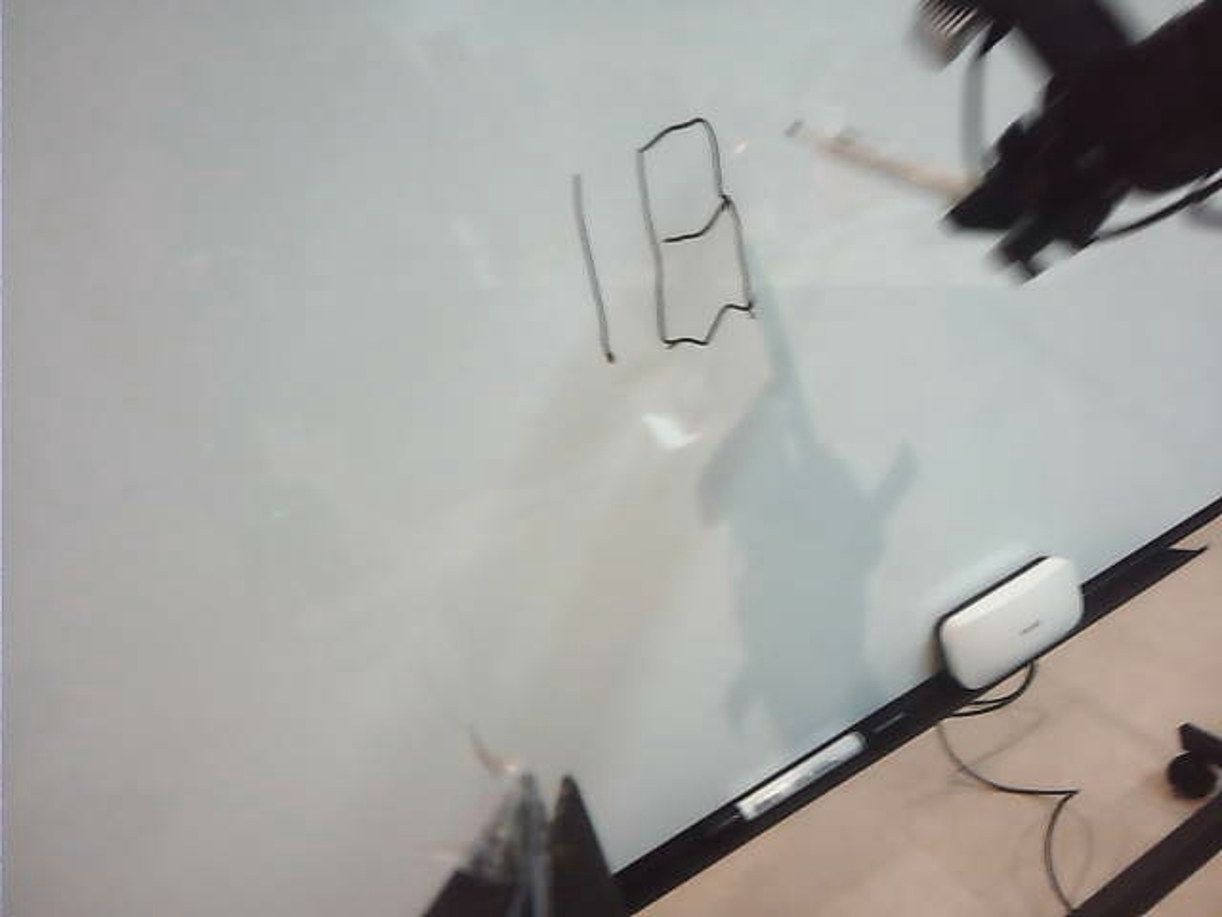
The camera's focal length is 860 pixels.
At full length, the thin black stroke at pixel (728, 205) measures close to 5.2 inches.
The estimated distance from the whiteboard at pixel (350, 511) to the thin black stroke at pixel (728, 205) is 11.5 inches.
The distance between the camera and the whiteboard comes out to 19.3 inches.
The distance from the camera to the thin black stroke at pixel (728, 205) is 21.3 inches.
